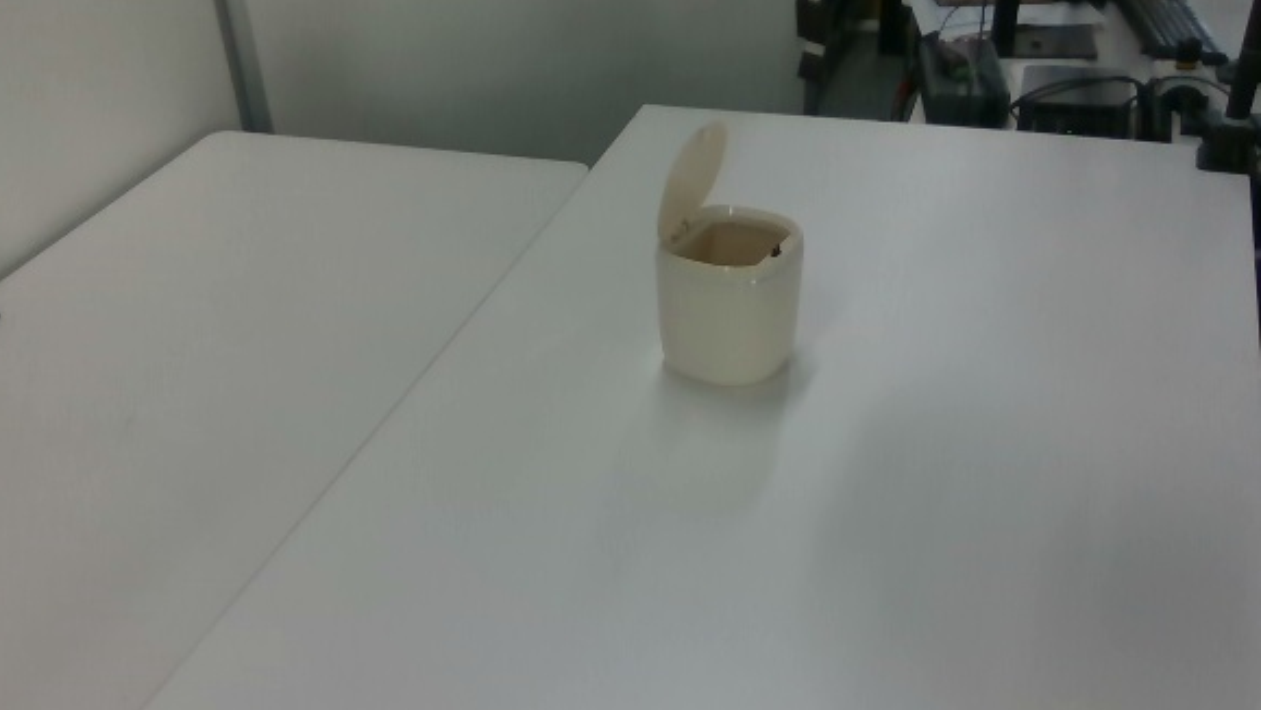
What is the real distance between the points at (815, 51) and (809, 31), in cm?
2.9
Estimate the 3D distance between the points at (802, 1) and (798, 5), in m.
0.006
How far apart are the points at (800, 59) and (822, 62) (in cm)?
1.9
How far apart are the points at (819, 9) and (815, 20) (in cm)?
1.9
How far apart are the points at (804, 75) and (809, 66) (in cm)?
1.3
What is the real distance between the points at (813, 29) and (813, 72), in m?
0.047
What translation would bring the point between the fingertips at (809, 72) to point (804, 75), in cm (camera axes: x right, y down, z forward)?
-0.5, 0.3, -0.5
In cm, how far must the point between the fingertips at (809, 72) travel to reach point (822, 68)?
1.6
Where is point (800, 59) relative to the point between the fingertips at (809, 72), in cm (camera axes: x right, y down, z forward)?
-0.9, -0.8, -1.1
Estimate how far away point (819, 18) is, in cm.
103.8
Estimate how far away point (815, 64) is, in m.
1.104
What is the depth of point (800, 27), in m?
1.065
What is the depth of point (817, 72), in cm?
111.6
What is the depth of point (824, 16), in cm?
103.3
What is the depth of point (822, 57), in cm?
110.6
